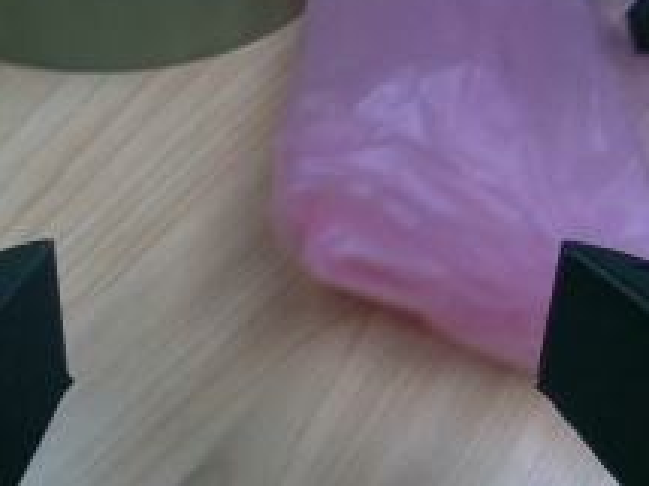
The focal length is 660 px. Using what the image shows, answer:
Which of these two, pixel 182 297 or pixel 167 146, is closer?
pixel 182 297

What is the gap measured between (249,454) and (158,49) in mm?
119

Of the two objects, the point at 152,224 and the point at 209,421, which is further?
the point at 152,224

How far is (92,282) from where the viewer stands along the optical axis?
149 millimetres

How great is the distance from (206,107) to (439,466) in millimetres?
114

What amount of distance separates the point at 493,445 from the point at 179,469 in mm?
66

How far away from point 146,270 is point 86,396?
0.111ft

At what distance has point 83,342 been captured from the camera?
0.140m

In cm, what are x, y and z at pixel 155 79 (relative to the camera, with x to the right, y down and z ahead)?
(-5.0, -4.8, 19.0)

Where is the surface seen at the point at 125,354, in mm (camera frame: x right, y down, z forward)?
(-44, 25, 140)

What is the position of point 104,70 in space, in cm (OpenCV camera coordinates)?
(-6.5, -5.0, 18.8)

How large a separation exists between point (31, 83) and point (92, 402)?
0.332 ft

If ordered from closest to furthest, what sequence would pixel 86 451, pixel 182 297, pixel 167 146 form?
pixel 86 451 → pixel 182 297 → pixel 167 146

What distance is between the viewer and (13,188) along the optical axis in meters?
0.161

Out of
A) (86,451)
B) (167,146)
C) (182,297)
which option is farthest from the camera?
(167,146)

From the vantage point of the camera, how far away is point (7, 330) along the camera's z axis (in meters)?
0.074

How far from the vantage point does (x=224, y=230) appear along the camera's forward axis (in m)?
0.162

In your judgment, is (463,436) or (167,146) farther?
(167,146)

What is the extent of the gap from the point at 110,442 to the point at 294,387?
40 millimetres

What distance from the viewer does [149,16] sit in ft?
0.585

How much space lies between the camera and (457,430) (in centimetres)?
14.1

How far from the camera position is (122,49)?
184mm

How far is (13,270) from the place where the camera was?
7.9cm
